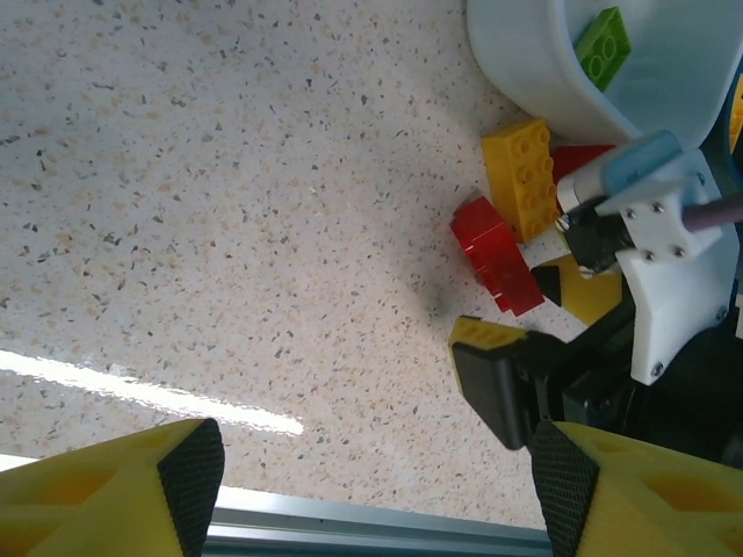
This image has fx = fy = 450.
the metal rail located at <348, 540> lateral offset from jaws - 1.7 centimetres to the left
Cam-frame fingertip up/down to face the metal rail located at <348, 540> - down
fingertips to the red lego located at <497, 255> - 16.0 centimetres
jaw tips to the metal rail located at <348, 540> forward along the approach axis - 10.0 centimetres
